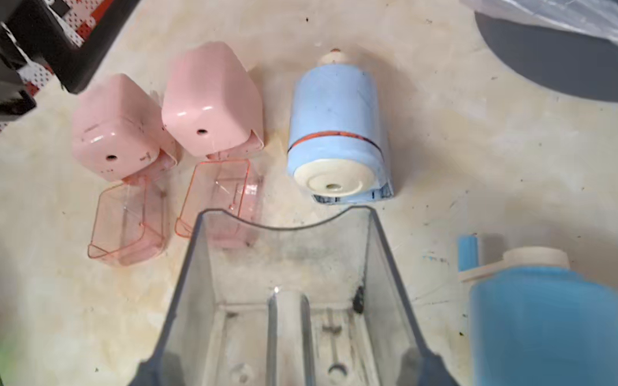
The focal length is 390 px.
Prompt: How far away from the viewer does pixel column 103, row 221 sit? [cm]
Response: Depth: 36 centimeters.

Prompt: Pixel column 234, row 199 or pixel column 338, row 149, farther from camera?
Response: The farther one is pixel column 234, row 199.

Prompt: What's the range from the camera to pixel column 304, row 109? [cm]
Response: I'd say 23 centimeters.

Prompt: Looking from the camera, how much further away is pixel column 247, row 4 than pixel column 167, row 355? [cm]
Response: Pixel column 247, row 4 is farther by 35 centimeters.

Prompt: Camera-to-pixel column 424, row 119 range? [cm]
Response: Close to 30 centimeters.

